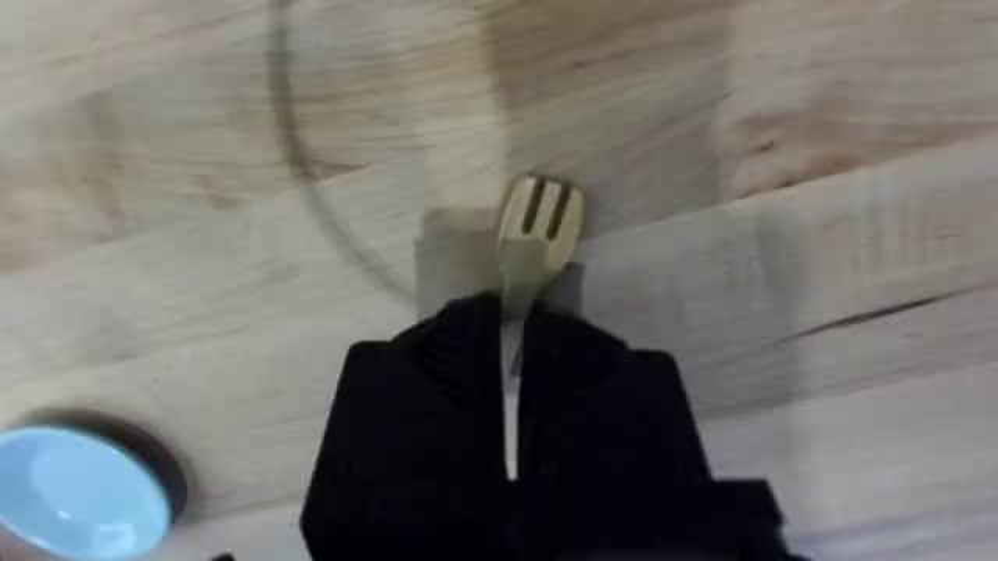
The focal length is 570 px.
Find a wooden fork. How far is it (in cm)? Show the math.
Position in the image: (537, 226)
Opposite edges: (496, 241), (571, 254)
Apparent span = sqrt((571 - 496)**2 + (254 - 241)**2) = 76 px
True span ~ 2.7 cm
Distance = focal length * true span / apparent span = 570 * 2.7 / 76 = 20.2 cm
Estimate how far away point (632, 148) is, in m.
0.18
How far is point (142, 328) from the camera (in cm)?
21.5
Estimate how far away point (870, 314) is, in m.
0.21
